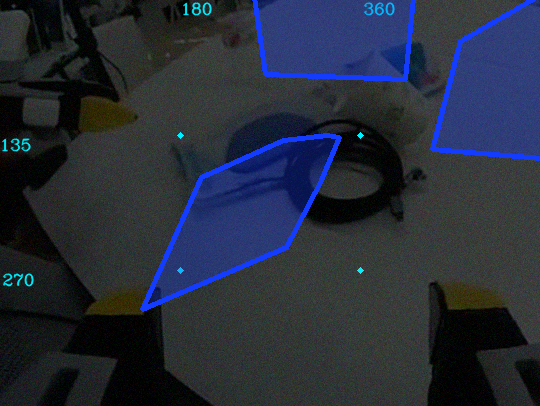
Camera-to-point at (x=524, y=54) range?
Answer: 36.4 centimeters.
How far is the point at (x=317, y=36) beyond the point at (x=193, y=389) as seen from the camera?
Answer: 36.9 centimeters.
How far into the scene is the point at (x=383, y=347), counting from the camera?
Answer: 17.6 centimeters.
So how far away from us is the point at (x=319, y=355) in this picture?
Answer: 18.5 centimeters.
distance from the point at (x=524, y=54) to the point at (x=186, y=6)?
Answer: 503.6 centimeters.
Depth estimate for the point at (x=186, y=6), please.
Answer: 405.7 centimeters.
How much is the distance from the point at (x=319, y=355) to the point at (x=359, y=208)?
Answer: 12.1 centimeters.
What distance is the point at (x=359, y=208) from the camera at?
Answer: 24.2 centimeters.
